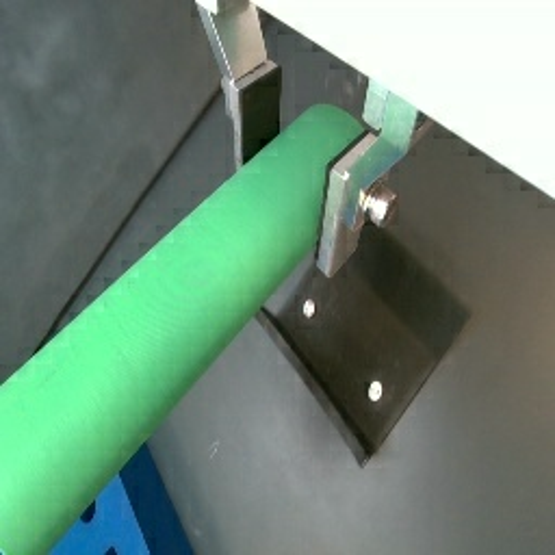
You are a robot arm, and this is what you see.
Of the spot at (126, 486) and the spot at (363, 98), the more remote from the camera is the spot at (363, 98).
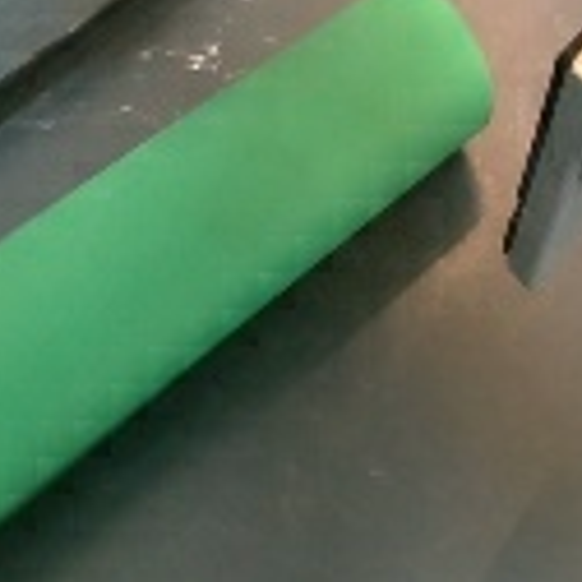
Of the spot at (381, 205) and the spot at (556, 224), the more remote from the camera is the spot at (381, 205).
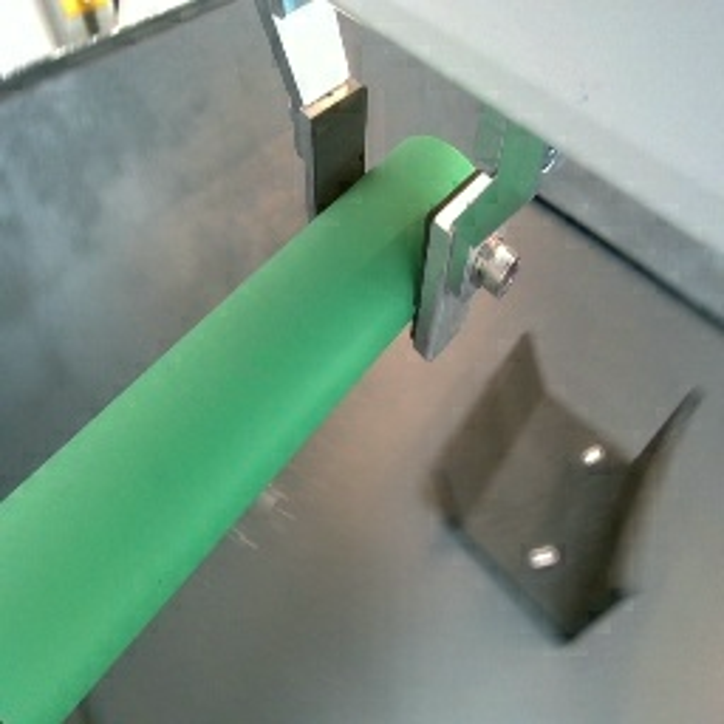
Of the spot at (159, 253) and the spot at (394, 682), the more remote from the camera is the spot at (159, 253).
